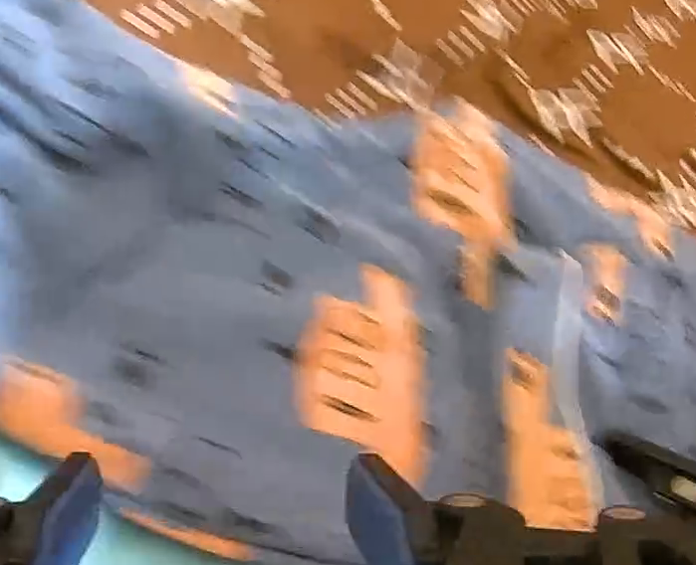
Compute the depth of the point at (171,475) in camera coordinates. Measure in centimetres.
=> Around 19.6 cm.
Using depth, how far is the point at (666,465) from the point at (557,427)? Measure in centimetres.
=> Roughly 4.6 cm in a straight line.
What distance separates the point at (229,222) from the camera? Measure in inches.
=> 10.5 in from the camera.
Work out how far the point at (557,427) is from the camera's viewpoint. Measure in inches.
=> 10.7 in.
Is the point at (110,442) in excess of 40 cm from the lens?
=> No
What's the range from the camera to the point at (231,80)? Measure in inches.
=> Maybe 11.7 in.
